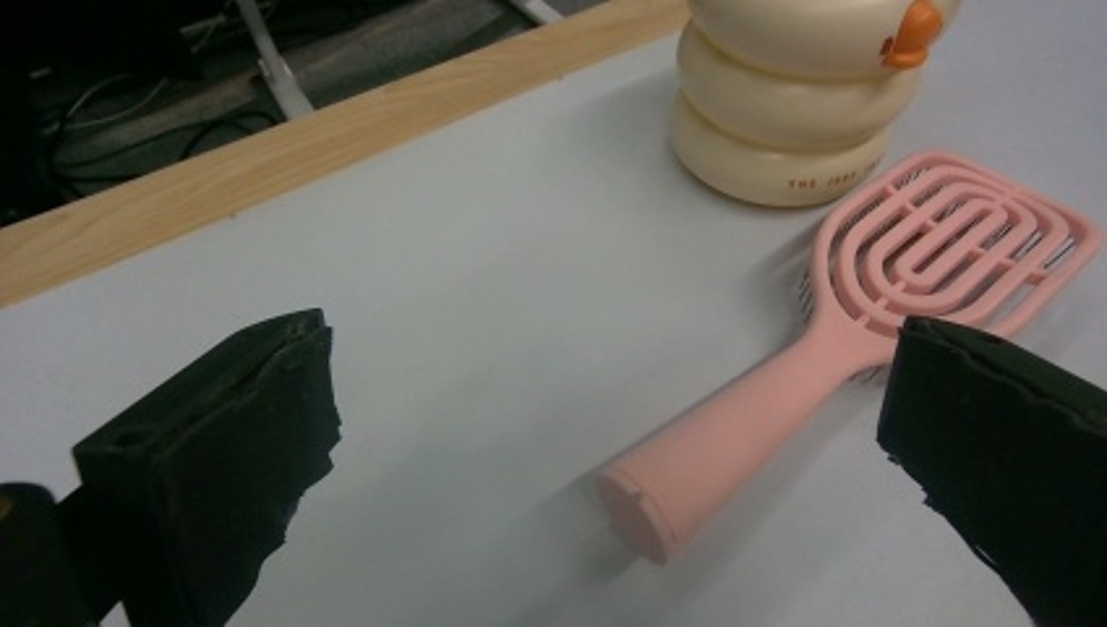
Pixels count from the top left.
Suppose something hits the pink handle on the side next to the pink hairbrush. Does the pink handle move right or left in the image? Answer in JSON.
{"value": "left"}
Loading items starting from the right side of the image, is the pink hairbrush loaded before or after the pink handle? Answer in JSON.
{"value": "before"}
